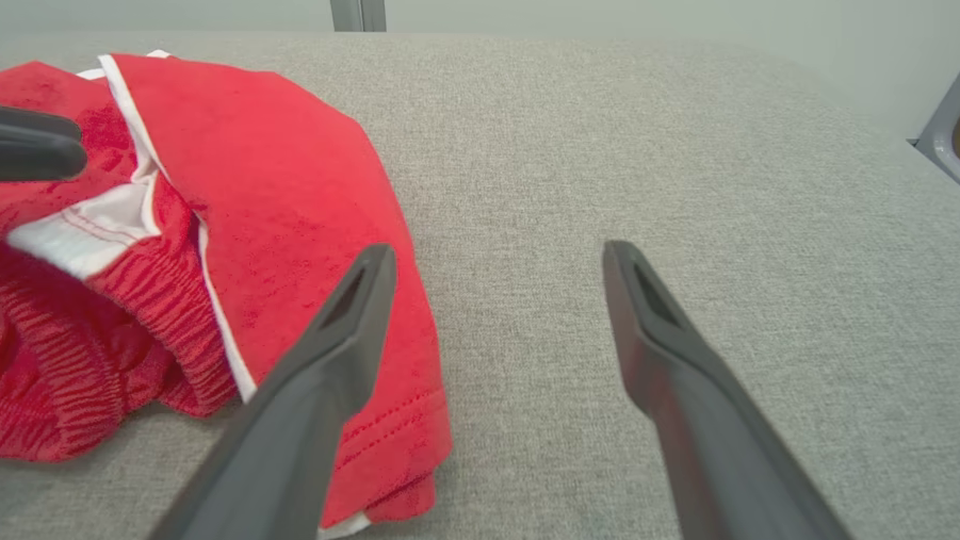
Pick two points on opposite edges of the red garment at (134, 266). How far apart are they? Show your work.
Physical span ≈ 11.8 cm
Endpoints: (106, 436), (170, 58)
Apparent span = √((170 - 106)² + (436 - 58)²) = 383 px
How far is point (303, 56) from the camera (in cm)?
34.1
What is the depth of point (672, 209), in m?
0.237
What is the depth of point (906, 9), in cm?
71.4
